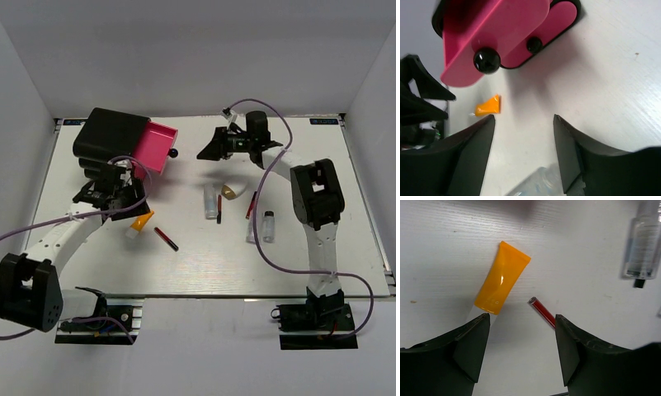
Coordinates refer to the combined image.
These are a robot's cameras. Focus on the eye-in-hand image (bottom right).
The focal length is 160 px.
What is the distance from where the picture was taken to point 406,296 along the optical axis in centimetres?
19.4

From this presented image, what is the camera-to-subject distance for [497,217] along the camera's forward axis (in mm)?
195

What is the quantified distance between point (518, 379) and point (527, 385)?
2.5cm

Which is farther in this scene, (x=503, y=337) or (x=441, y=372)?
(x=503, y=337)

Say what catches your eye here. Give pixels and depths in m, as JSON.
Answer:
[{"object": "dark-red stick", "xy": [542, 312], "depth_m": 0.246}, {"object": "orange tube", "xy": [502, 277], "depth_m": 0.208}]

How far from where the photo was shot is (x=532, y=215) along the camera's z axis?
8.10 inches

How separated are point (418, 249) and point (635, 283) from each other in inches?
13.48

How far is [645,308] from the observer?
323 millimetres

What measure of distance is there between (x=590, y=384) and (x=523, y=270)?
17.8 cm

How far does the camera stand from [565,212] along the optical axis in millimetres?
216

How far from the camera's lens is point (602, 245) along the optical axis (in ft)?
0.815

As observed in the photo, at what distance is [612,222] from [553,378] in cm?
29.1

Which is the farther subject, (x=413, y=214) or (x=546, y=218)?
(x=546, y=218)

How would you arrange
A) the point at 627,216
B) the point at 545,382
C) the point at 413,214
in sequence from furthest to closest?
the point at 545,382
the point at 627,216
the point at 413,214

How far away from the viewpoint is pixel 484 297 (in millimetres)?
206

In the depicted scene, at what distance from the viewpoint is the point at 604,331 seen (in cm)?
31.0

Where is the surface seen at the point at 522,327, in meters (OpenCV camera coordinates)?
(-0.008, 0.044, 0.254)

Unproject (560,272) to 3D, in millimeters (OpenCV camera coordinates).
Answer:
(51, -42, 243)
